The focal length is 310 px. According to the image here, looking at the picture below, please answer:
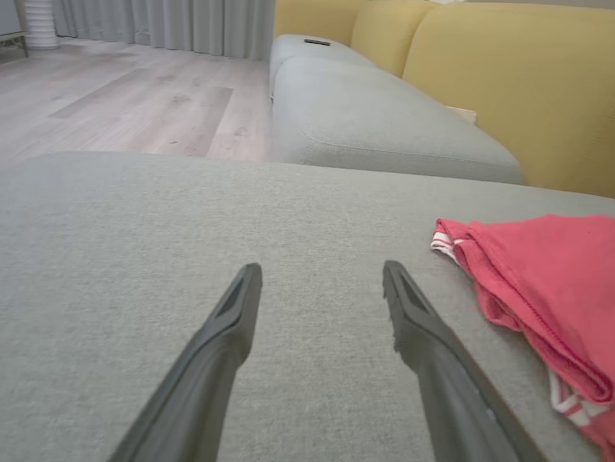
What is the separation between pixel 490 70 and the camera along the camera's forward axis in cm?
91.7

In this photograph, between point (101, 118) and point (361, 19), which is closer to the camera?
point (101, 118)

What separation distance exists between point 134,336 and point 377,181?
12.55 inches

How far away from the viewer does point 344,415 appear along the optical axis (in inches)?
6.32

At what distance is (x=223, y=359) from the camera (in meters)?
0.071

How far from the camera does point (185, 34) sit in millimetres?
3218

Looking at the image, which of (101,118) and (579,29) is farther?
(101,118)

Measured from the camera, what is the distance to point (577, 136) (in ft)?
2.081

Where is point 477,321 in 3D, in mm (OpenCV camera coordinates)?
(124, 66, 218)

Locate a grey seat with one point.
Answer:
[372,121]

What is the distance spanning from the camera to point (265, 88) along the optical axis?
2.402 meters

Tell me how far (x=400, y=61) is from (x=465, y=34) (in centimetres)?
53.7

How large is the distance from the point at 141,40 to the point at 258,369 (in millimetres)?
3992

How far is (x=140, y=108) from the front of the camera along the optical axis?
163.3 cm

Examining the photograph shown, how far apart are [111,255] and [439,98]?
1268mm

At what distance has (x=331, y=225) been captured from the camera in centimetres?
29.4

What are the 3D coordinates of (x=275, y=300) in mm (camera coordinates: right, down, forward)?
(-22, 48, 214)

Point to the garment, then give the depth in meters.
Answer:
[583, 301], 0.207 meters

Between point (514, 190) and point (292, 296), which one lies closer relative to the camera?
point (292, 296)
